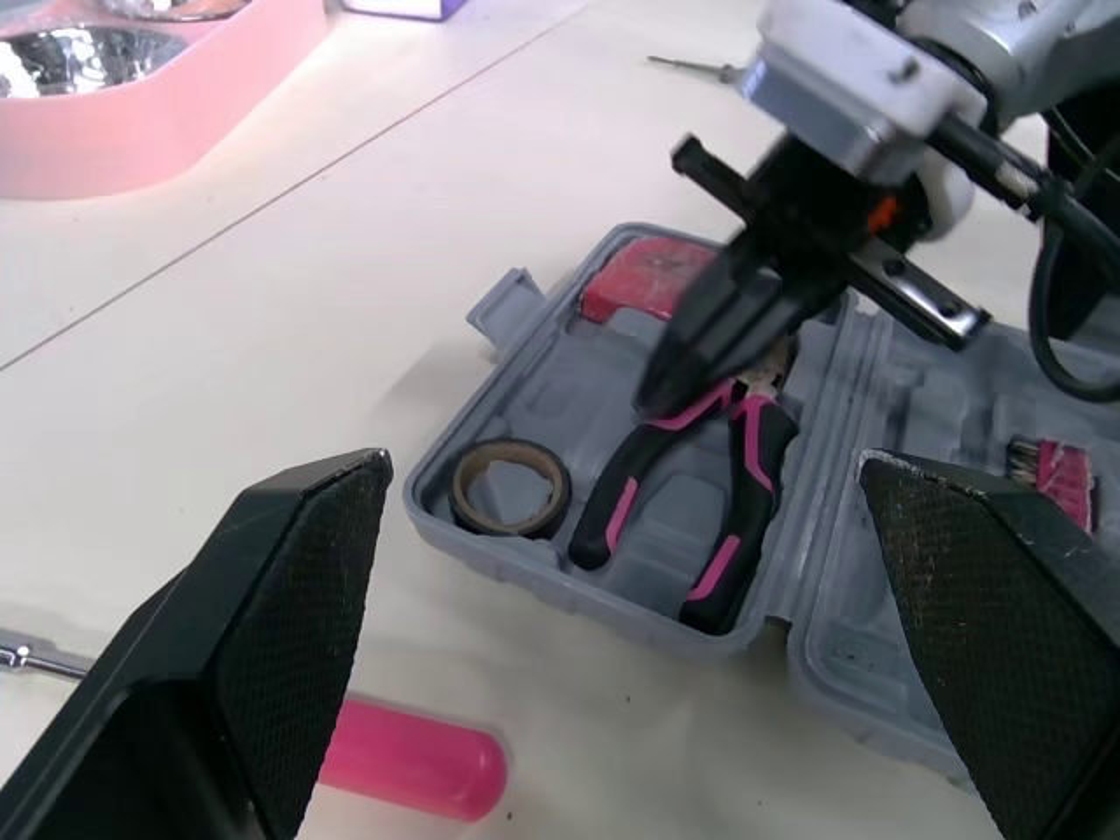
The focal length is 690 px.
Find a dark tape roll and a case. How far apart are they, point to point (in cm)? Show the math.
Dark tape roll: pixel (508, 450), depth ≈ 25.1 cm
Case: pixel (868, 385), depth ≈ 27.4 cm
Gap in the image plane ≈ 14.4 cm
Depth gap = 27.4 - 25.1 = 2.3 cm
Distance = sqrt(gap in the image plane^2 + depth gap^2) = sqrt(14.4^2 + 2.3^2) = 14.6 cm
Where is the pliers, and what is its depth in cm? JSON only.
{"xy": [763, 429], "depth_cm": 25.2}
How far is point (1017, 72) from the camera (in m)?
0.195
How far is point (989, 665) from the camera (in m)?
0.072
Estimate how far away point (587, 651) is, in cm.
21.2
